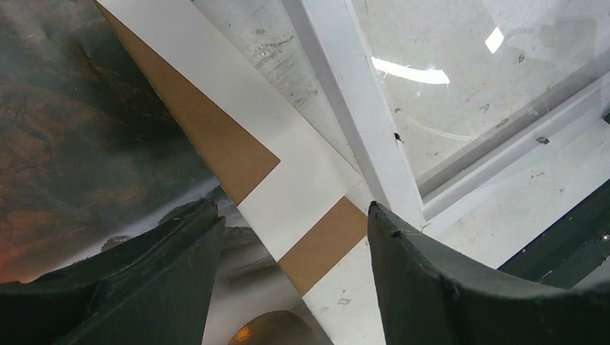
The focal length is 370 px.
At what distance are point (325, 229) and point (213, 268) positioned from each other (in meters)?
0.11

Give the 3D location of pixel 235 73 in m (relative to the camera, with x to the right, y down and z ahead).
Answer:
(-0.032, -0.046, 0.170)

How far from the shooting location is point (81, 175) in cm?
16.3

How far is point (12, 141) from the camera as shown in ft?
0.48

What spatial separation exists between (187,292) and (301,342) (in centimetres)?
19.8

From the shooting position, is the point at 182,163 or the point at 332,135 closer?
the point at 182,163

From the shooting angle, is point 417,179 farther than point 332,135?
Yes

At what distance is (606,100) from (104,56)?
0.30m

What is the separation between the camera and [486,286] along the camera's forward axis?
67 mm

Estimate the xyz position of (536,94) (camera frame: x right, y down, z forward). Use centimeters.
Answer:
(16.2, -5.5, 25.5)

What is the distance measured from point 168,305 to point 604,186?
1.361 feet

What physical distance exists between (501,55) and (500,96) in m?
0.03

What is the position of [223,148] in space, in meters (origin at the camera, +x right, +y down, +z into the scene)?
(-0.041, -0.012, 0.184)

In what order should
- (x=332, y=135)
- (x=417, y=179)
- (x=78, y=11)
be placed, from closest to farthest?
(x=78, y=11) → (x=332, y=135) → (x=417, y=179)

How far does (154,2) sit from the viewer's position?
144 mm

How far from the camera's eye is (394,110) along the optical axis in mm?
216

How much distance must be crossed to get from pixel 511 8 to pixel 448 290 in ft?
0.70

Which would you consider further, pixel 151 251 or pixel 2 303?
pixel 151 251

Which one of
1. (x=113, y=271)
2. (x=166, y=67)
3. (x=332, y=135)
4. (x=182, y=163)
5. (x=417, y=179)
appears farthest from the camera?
(x=417, y=179)

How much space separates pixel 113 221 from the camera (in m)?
0.18

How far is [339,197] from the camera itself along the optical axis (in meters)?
0.23

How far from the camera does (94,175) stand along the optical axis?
166mm

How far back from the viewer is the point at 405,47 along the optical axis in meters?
0.20
